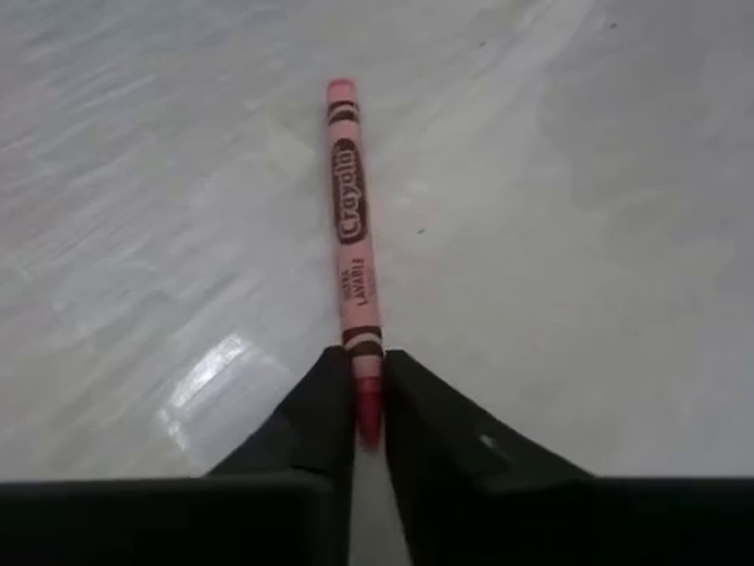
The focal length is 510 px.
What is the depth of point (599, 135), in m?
0.131
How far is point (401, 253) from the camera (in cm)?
11.5
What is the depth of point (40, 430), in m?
0.098
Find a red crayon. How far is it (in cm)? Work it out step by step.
Position in the image: (355, 260)
Opposite edges: (337, 79), (372, 446)
Apparent size = √((372 - 337)² + (446 - 79)²) = 369 px
Physical size ≈ 8.6 cm
Distance from the camera = focal length · physical size / apparent size = 510 · 8.6 / 369 = 11.9 cm
